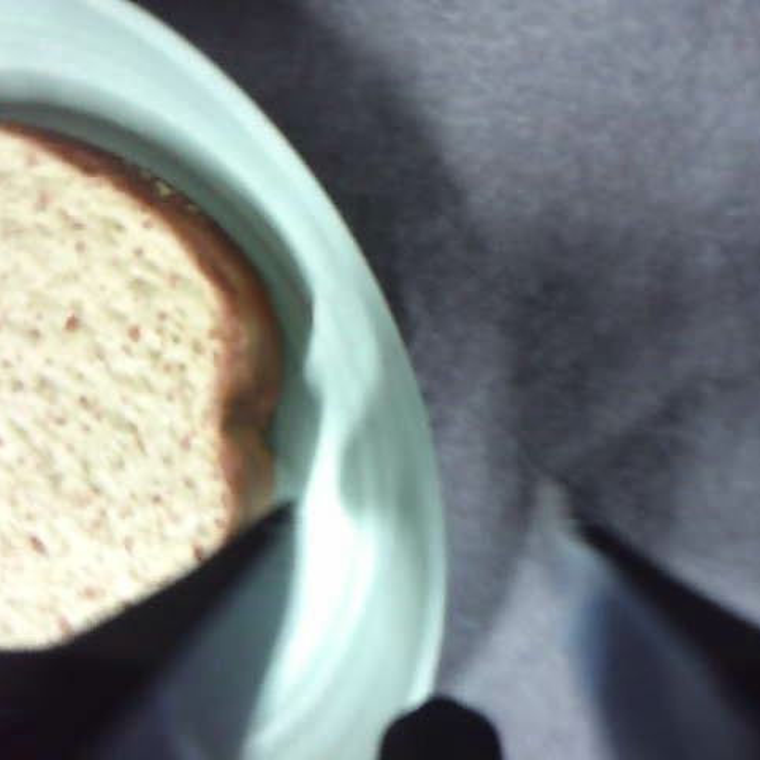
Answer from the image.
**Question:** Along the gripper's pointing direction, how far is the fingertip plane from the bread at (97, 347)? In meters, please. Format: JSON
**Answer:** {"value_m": 0.006}

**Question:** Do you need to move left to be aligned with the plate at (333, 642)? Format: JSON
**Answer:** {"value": true}

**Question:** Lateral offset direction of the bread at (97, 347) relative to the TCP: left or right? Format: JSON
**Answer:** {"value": "left"}

